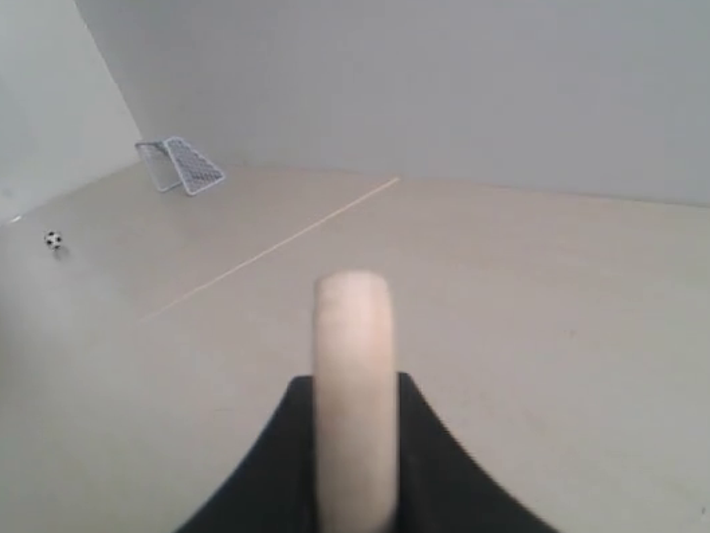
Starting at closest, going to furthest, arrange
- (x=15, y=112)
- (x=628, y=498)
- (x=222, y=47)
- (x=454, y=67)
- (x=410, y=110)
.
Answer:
(x=628, y=498) → (x=454, y=67) → (x=410, y=110) → (x=222, y=47) → (x=15, y=112)

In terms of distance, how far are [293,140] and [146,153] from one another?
18.00 inches

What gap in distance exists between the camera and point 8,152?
1.93 metres

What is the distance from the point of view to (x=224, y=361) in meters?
0.62

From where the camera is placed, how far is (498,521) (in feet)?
0.25

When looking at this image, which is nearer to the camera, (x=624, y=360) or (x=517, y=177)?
(x=624, y=360)

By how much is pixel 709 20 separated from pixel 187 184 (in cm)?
106.7

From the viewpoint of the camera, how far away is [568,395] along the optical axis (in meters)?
0.42

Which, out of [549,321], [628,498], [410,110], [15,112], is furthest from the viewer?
[15,112]

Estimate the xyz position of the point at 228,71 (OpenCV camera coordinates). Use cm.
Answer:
(-24.7, -38.1, 127.7)

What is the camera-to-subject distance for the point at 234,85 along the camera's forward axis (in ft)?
4.23

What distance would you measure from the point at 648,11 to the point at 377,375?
1.761ft

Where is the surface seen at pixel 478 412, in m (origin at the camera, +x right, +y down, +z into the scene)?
(0.079, 0.094, 0.433)

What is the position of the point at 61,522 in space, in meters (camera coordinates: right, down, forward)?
(-0.211, 0.184, 0.483)

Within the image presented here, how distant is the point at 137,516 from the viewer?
1.511ft

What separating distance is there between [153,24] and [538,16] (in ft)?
3.77

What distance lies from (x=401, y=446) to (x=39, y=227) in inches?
67.90

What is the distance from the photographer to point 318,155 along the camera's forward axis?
3.703 ft

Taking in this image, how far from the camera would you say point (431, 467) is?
0.09 m

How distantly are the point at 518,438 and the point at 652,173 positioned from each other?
0.32 m

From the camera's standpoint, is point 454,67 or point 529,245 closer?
point 529,245

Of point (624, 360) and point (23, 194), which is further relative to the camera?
point (23, 194)

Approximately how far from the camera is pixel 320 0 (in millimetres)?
896
